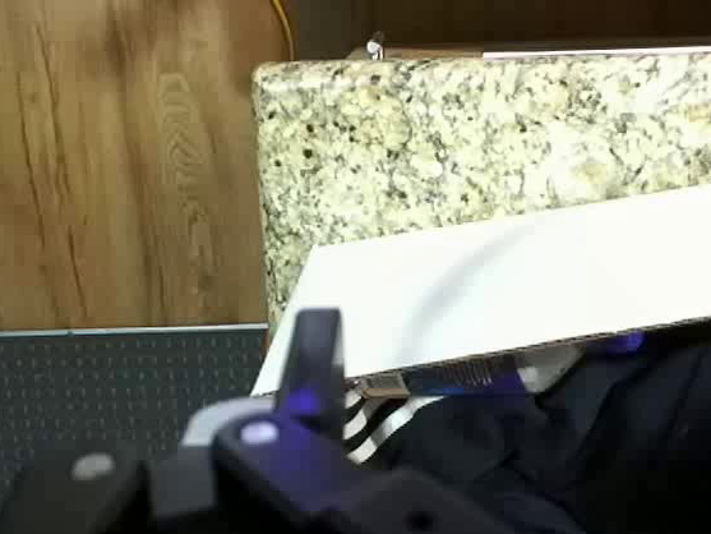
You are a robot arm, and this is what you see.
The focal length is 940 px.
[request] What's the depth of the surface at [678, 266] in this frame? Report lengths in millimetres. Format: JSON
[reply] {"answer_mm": 464}
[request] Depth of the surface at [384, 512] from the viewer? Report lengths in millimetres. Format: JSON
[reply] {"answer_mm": 93}
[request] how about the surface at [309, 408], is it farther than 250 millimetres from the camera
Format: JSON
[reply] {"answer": false}
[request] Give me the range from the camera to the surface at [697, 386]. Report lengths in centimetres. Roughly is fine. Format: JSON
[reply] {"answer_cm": 53}
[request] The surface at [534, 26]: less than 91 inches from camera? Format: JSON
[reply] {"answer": true}
